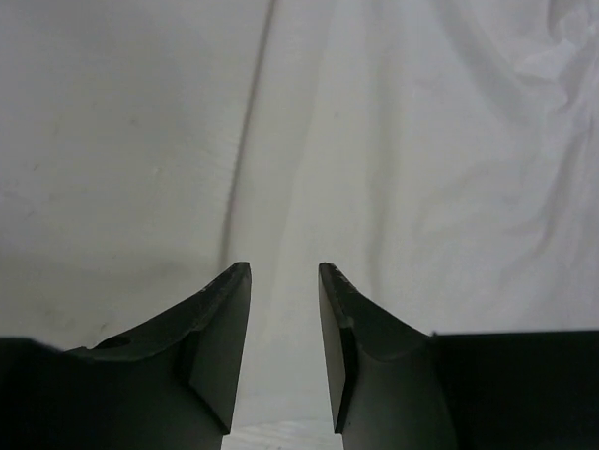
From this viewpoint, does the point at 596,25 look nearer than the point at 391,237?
No

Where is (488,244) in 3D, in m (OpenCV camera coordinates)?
(0.139, 0.014, 0.283)

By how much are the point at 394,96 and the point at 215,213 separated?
134mm

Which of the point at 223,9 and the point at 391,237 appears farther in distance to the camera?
the point at 391,237

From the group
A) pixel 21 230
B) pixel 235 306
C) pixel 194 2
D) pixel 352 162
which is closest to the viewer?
pixel 235 306

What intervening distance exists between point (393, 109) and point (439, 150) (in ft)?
0.15

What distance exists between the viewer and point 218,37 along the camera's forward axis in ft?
0.64

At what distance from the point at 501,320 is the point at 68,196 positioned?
0.30 metres

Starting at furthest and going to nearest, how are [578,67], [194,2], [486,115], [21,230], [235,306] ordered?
1. [578,67]
2. [486,115]
3. [194,2]
4. [21,230]
5. [235,306]

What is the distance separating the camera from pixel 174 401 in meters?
0.07

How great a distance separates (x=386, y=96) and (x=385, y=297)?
4.99 inches

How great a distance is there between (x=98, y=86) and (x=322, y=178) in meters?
0.12

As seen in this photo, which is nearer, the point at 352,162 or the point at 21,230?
the point at 21,230

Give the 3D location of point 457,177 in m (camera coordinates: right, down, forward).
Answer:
(0.109, -0.033, 0.267)

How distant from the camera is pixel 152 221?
187 mm

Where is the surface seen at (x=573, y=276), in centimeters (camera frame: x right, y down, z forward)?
(23.4, 4.4, 32.8)

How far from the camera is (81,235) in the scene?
0.574 feet

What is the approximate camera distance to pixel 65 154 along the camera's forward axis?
6.73 inches

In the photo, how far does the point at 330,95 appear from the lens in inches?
8.80

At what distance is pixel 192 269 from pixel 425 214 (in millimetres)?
154

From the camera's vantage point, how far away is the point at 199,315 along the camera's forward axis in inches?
3.60

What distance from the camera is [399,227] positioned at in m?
0.25

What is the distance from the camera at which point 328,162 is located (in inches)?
8.87
